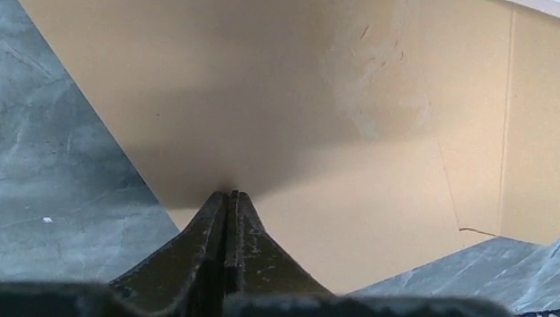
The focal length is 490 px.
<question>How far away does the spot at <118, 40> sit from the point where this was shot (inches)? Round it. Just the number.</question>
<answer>4</answer>
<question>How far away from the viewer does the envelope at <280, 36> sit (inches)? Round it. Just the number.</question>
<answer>5</answer>
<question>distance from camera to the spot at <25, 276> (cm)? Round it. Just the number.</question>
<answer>15</answer>
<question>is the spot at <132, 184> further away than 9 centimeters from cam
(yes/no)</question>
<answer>yes</answer>
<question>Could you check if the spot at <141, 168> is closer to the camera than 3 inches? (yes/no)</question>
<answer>no</answer>
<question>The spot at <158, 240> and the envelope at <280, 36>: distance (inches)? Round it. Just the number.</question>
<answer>3</answer>
